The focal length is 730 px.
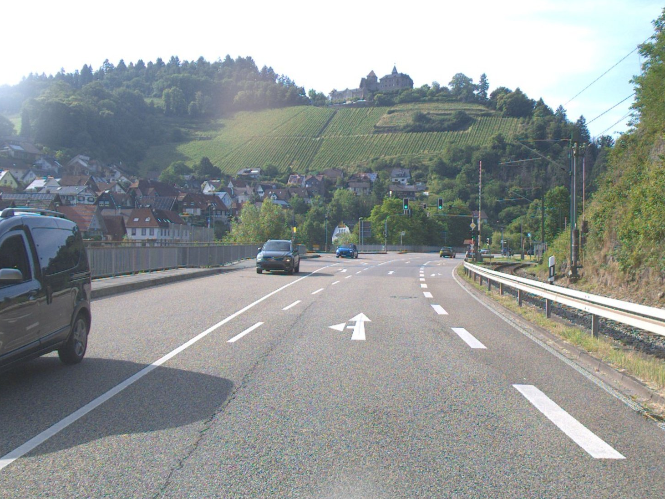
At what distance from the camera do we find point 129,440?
19.2 ft

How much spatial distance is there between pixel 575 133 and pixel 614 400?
3391 centimetres

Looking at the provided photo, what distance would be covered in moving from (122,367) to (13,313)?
2.06 m

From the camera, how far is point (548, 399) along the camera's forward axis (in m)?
7.65

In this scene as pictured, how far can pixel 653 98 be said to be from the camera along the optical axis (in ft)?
114

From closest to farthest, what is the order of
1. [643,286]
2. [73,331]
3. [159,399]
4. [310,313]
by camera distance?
[159,399], [73,331], [310,313], [643,286]

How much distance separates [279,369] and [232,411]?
2.38 meters

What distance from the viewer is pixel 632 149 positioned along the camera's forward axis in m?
35.3

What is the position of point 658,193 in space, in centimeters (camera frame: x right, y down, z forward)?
(1242, -205, 2737)

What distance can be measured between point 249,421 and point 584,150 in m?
35.2

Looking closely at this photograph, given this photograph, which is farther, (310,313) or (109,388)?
(310,313)

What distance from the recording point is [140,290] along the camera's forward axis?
23406mm

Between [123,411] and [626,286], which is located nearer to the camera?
[123,411]

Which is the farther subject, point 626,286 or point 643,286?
point 626,286

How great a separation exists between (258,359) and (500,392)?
140 inches

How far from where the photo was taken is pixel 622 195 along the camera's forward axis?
33.5 m

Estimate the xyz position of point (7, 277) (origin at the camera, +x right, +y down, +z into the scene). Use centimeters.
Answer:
(-341, 28, 792)

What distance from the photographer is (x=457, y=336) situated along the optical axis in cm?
1295

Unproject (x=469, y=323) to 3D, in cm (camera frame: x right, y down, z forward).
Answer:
(286, 147, 1528)

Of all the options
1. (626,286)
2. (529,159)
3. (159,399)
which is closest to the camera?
(159,399)

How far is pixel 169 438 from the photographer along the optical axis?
5895 millimetres

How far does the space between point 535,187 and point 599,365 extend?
6177 centimetres

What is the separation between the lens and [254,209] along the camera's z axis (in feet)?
218
